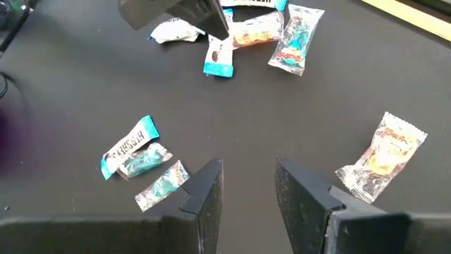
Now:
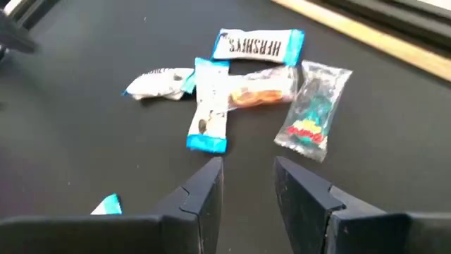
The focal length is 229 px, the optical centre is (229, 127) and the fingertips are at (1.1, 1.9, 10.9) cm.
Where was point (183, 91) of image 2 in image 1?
[198, 33]
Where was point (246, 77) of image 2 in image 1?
[245, 23]
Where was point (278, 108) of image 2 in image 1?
[270, 43]
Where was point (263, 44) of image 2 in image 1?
out of view
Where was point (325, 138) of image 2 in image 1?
[303, 59]
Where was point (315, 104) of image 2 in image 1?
[297, 35]
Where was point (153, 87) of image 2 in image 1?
[173, 33]
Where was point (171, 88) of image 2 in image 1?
[188, 32]
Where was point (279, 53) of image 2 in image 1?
[271, 0]
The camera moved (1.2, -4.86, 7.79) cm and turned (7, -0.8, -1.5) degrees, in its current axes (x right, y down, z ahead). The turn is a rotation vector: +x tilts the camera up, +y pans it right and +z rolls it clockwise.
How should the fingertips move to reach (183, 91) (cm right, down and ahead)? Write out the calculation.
Same point in image 1: (198, 33)
Lens distortion: small
With the camera's turn undone = (198, 33) rotated by (-7, 0.8, 1.5) degrees = (204, 64)
Parallax in y = 64 − 91 = -27 px
Pixels from centre = 64 − 127 = -63 px
Depth = (focal length × move down − pixels from centre × move ahead) ÷ parallax = (229 × (-4.86) − (-63) × 7.79) ÷ (-27) = (-1112.94 − (-490.77)) ÷ (-27) = -622.17 ÷ (-27) = 23.0 cm
Right of the camera = (x − centre x) × depth ÷ focal length = (183 − 229) × 23.0 ÷ 229 = -4.6 cm
Down from the camera = (y − centre y) × depth ÷ focal length = (91 − 127) × 23.0 ÷ 229 = -3.6 cm
Offset = (right, down, depth) − fingertips = (-4.6, -3.6, 23.0) − (1.1, 1.9, 10.9) = (-5.7, -5.5, 12.1) cm
Between the fingers? no
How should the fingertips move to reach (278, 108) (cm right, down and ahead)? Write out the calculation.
Same point in image 1: (270, 43)
Lens distortion: small
With the camera's turn undone = (270, 43) rotated by (-7, 0.8, 1.5) degrees = (274, 74)
Parallax in y = 74 − 108 = -34 px
Pixels from centre = 74 − 127 = -53 px
Depth = (focal length × move down − pixels from centre × move ahead) ÷ parallax = (229 × (-4.86) − (-53) × 7.79) ÷ (-34) = (-1112.94 − (-412.87)) ÷ (-34) = -700.07 ÷ (-34) = 20.6 cm
Right of the camera = (x − centre x) × depth ÷ focal length = (278 − 229) × 20.6 ÷ 229 = 4.4 cm
Down from the camera = (y − centre y) × depth ÷ focal length = (108 − 127) × 20.6 ÷ 229 = -1.7 cm
Offset = (right, down, depth) − fingertips = (4.4, -1.7, 20.6) − (1.1, 1.9, 10.9) = (3.3, -3.6, 9.7) cm
Between the fingers? no
